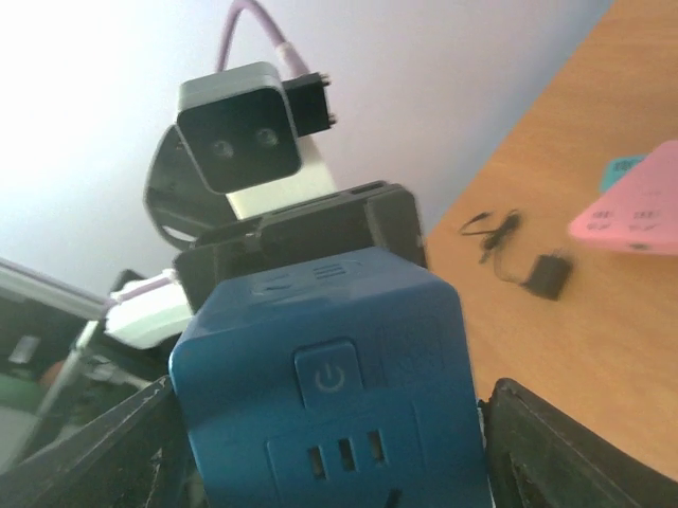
Question: For a time-of-flight sensor at the lens, would the blue cube socket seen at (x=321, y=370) or the pink power strip return its echo later? Answer the pink power strip or the blue cube socket.
Answer: the pink power strip

Question: From the camera's view, is it untrue that the pink power strip is not to the right of the blue cube socket?
Answer: yes

Question: If this photo were mirrored left-to-right, would the blue cube socket then appear to the left of the pink power strip?
Answer: no

Question: A robot must reject the incorrect claim about distance to the camera. Which does it reject: the pink power strip is nearer or the blue cube socket is nearer?
Answer: the pink power strip is nearer

